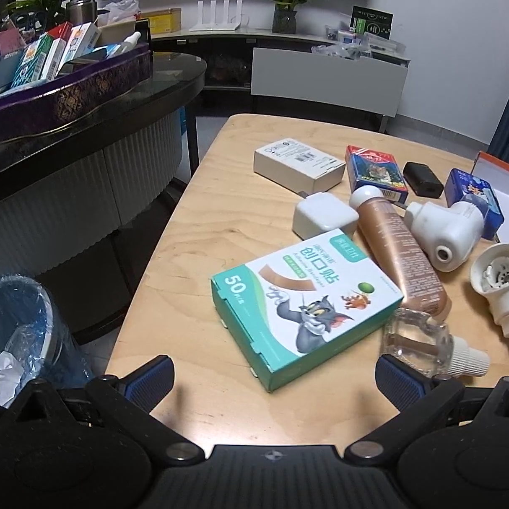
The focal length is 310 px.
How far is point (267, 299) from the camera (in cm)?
17.1
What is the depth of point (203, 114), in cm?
132.9
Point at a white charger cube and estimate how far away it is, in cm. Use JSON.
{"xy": [323, 216], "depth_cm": 23.0}
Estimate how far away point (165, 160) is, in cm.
50.1
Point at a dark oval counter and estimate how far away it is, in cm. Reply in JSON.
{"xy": [99, 127], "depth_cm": 26.8}
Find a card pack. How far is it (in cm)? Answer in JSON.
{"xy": [376, 172], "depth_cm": 30.5}
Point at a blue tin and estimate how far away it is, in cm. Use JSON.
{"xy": [492, 210], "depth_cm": 26.7}
